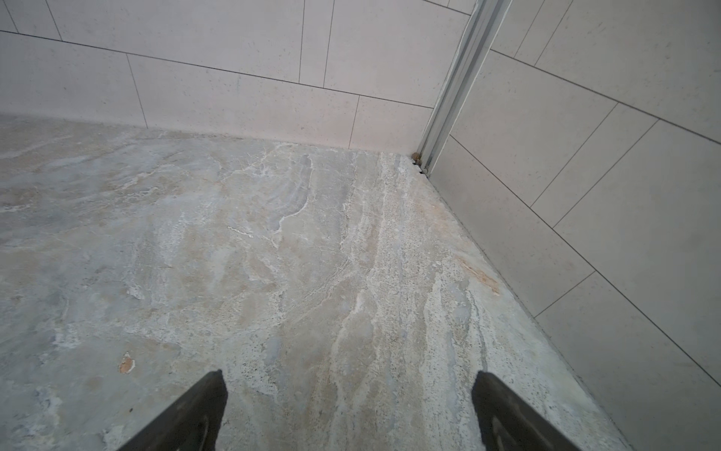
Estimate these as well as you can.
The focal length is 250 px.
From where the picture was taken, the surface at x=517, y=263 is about 34.7 cm away.
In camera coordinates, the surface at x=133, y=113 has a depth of 35.4 cm.
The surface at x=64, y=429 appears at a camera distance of 13.3 cm.
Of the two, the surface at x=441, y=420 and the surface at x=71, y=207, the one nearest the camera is the surface at x=441, y=420.
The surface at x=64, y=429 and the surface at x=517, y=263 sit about 44.4 cm from each other.
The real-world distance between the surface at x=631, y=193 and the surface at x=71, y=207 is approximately 51.9 cm.
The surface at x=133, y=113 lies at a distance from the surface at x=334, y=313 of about 39.1 cm.
